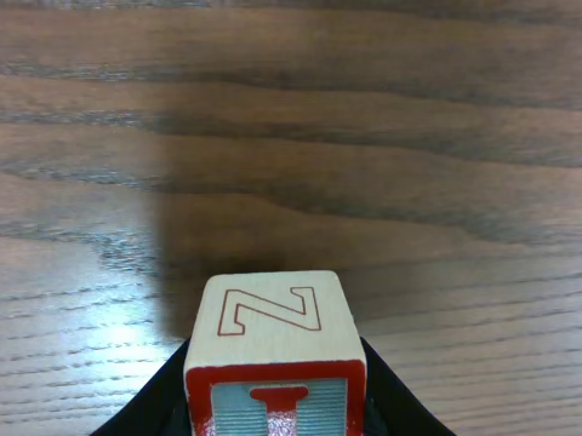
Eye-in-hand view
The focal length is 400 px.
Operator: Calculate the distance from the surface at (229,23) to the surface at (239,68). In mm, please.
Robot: 10 mm
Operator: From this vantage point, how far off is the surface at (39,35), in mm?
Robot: 81 mm
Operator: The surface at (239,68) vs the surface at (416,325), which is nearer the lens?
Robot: The surface at (239,68)
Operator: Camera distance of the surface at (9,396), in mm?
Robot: 99 mm
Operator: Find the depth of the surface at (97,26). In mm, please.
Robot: 82 mm
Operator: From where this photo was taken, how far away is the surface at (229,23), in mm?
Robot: 85 mm
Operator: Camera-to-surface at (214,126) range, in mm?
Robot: 90 mm
